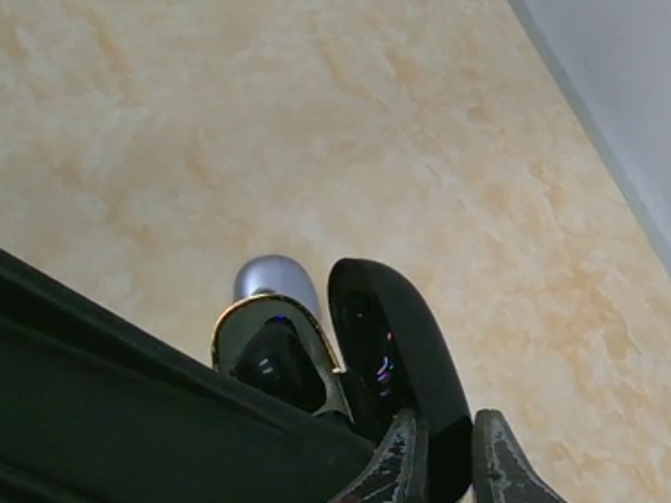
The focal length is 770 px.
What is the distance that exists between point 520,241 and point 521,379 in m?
0.106

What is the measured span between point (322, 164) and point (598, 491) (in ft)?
0.952

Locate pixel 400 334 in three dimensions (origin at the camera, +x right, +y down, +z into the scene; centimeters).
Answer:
(1.2, 1.5, 14.1)

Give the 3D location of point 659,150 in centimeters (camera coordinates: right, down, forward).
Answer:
(26.4, -8.4, 60.4)

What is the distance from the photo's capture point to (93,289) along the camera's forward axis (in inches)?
18.13

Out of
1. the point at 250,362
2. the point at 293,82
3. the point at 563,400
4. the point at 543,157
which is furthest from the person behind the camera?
the point at 543,157

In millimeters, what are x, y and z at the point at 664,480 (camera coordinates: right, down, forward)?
(232, 162, 506)

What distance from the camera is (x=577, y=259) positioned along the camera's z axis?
0.567 metres

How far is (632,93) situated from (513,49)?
0.346 feet

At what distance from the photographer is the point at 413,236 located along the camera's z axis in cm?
53.5

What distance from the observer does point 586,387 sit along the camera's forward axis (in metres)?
0.521

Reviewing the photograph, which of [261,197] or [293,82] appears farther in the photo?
[293,82]

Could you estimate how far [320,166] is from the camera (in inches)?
21.14

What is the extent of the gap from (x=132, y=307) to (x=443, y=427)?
1.163 ft

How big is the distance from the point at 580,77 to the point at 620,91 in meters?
0.042

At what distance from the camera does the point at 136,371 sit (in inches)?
4.38

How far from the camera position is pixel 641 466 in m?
0.507

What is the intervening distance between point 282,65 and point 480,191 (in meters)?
0.165

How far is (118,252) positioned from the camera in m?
0.474

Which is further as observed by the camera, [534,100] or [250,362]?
[534,100]

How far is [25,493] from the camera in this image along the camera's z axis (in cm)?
9.8

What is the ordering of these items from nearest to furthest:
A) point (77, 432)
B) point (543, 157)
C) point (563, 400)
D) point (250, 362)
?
point (77, 432)
point (250, 362)
point (563, 400)
point (543, 157)
